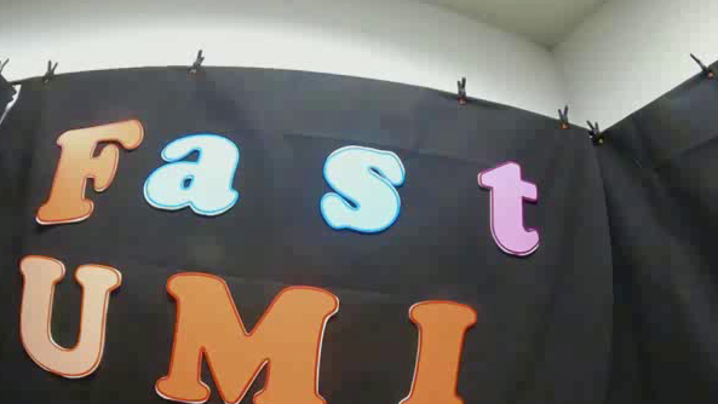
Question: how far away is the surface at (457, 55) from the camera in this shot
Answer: Roughly 182.7 centimetres.

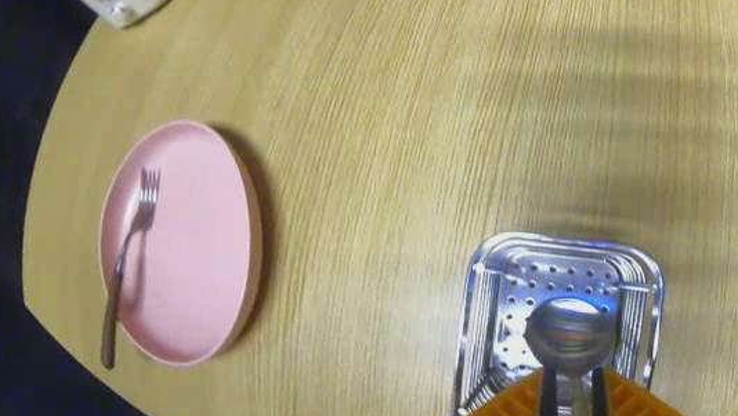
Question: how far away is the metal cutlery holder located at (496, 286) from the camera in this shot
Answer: Roughly 24.1 centimetres.

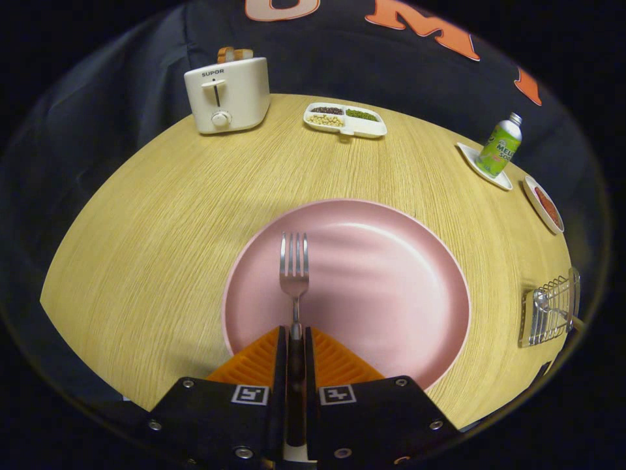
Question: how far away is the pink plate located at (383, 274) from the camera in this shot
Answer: Roughly 18.9 centimetres.

